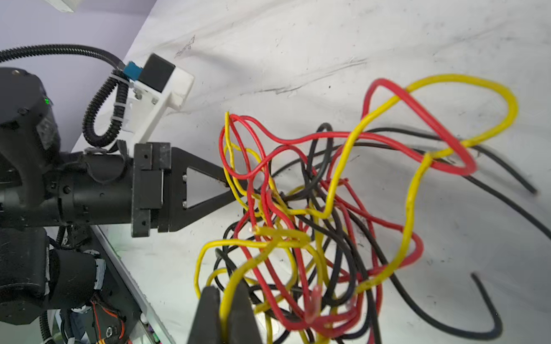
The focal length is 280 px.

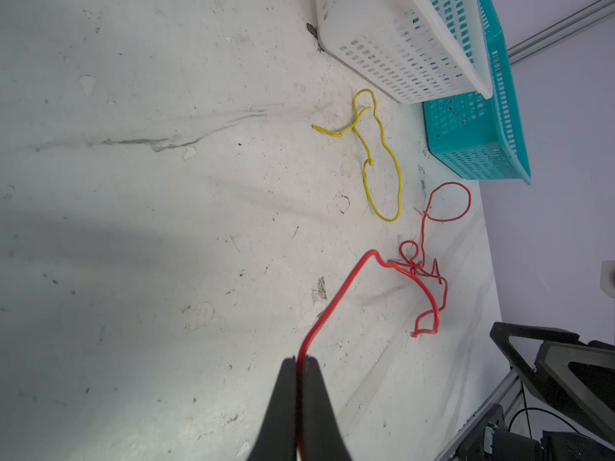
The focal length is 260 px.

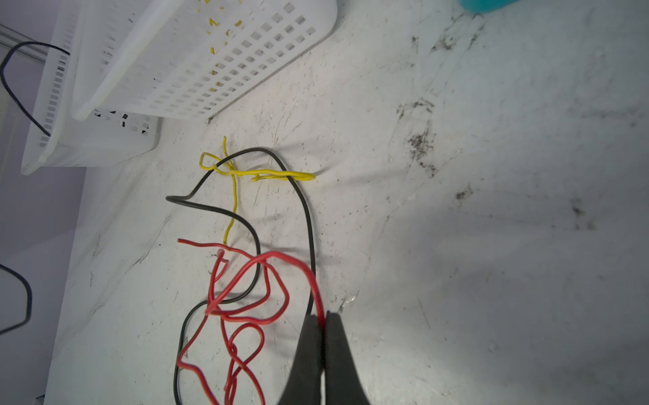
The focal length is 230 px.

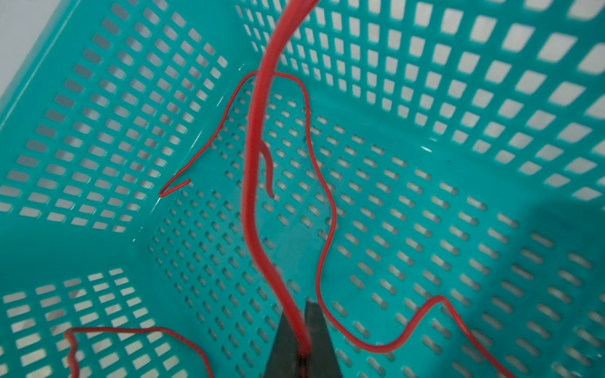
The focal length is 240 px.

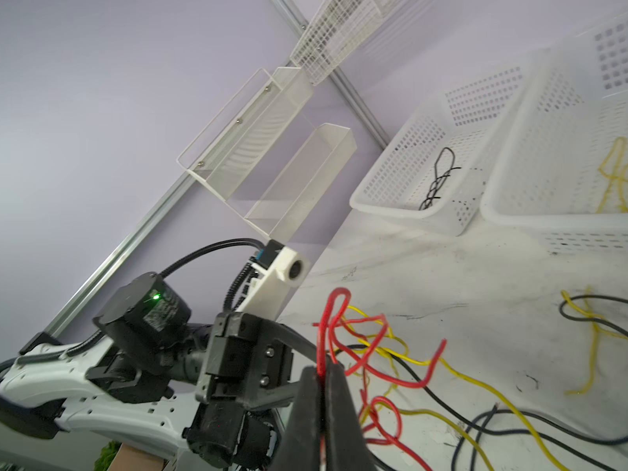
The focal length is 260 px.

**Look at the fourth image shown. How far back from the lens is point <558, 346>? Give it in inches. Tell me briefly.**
4.5 inches, roughly.

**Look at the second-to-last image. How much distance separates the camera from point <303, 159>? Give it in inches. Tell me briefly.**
Roughly 6.9 inches.

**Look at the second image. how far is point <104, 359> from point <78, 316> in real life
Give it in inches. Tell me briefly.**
~0.9 inches

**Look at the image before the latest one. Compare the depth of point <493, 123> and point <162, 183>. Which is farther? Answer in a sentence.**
That would be point <162, 183>.

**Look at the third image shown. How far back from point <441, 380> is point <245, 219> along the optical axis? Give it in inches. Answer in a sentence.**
Depth difference is 3.9 inches.

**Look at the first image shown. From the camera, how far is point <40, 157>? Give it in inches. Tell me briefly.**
Roughly 6.2 inches.

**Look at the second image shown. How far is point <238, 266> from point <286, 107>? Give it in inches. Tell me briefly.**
About 5.4 inches, straight-line.

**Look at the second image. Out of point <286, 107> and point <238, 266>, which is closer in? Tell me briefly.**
Looks like point <238, 266>.

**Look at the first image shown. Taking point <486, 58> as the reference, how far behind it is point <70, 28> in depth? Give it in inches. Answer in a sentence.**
Point <70, 28> is farther by 7.7 inches.

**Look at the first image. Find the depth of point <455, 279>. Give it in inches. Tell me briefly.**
Roughly 8.6 inches from the viewpoint.

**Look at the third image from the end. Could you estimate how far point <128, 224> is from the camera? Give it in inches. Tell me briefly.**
About 14.2 inches from the camera.

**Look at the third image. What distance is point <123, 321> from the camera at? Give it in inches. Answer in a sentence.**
It's roughly 12.5 inches from the lens.

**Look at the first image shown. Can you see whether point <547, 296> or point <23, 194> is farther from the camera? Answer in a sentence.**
I think point <547, 296>.

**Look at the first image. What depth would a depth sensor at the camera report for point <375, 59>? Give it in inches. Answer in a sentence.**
It's roughly 11.1 inches from the lens.

